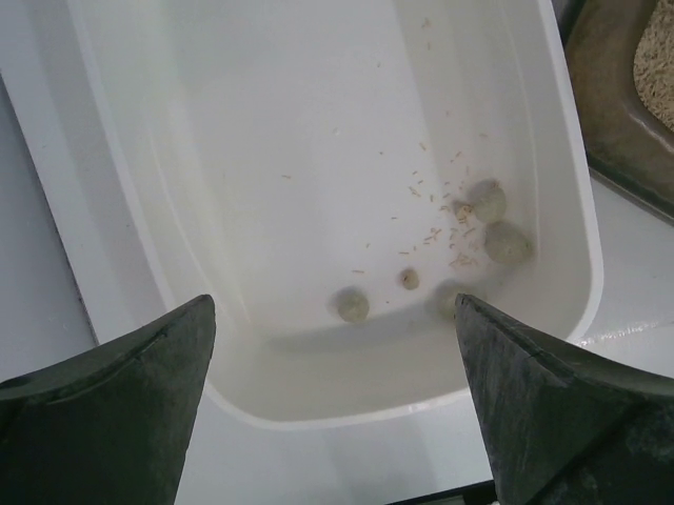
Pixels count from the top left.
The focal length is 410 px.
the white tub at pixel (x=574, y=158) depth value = 285 millimeters
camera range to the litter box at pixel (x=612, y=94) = 262 millimeters
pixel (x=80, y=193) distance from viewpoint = 413 millimeters
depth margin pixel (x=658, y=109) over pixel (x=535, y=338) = 241 millimeters
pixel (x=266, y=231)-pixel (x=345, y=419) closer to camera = pixel (x=345, y=419)
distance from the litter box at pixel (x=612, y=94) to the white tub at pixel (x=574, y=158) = 44 millimeters
